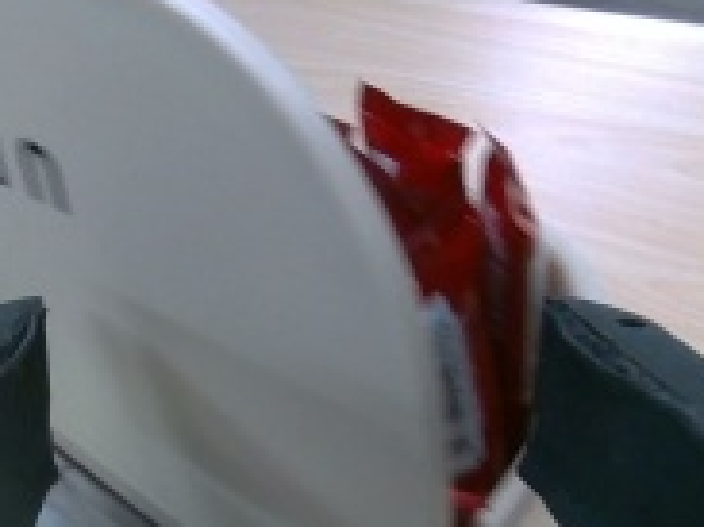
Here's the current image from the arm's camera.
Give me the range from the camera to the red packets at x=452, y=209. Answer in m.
Its depth is about 0.127 meters.
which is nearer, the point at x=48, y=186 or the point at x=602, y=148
The point at x=48, y=186.
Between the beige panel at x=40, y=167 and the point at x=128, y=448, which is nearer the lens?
Pretty sure it's the beige panel at x=40, y=167.
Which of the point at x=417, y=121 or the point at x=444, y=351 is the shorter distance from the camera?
The closer one is the point at x=444, y=351.
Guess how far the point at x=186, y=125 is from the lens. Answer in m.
I'd estimate 0.086 meters.
